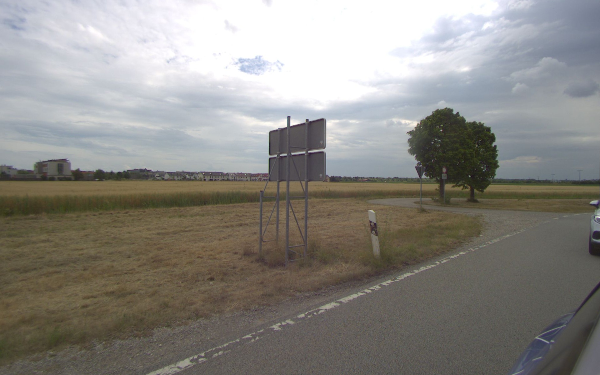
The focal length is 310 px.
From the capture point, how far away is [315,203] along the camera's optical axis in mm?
20871

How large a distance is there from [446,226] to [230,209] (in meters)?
11.2

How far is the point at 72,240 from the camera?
27.6 ft

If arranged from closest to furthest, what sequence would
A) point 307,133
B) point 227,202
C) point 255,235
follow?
point 307,133 → point 255,235 → point 227,202

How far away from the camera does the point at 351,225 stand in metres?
12.0

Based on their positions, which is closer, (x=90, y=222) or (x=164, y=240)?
(x=164, y=240)

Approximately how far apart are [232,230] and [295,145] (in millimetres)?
4814

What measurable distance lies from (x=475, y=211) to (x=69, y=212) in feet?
73.5

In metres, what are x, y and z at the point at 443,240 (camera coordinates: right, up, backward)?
(3.84, -1.40, -8.05)

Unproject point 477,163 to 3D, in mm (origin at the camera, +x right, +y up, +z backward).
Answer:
(17628, 1882, -30173)

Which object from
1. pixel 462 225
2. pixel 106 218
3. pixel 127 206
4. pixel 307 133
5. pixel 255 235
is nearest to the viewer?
pixel 307 133

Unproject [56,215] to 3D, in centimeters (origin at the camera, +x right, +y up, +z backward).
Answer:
(-1056, -134, -1365)

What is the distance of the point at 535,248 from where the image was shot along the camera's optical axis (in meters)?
7.35

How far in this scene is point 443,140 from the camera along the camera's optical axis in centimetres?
2657

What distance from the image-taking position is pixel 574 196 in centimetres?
4197

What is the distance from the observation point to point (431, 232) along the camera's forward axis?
9.76 metres

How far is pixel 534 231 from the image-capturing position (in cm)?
1017

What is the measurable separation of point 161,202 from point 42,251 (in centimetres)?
1198

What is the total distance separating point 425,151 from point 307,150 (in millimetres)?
23906

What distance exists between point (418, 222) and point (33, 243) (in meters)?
12.6

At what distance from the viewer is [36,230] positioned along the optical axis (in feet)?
32.6

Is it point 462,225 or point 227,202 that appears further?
point 227,202

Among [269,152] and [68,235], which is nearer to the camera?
[269,152]
